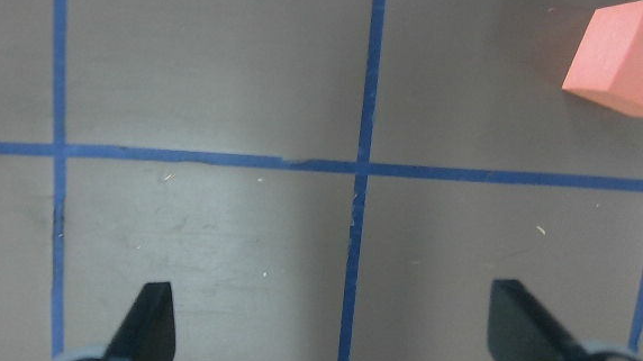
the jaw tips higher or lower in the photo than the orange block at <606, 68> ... Lower.
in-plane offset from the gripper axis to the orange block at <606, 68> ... Right: 19.7cm, up: 6.2cm.
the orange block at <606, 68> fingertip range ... 30.0cm.
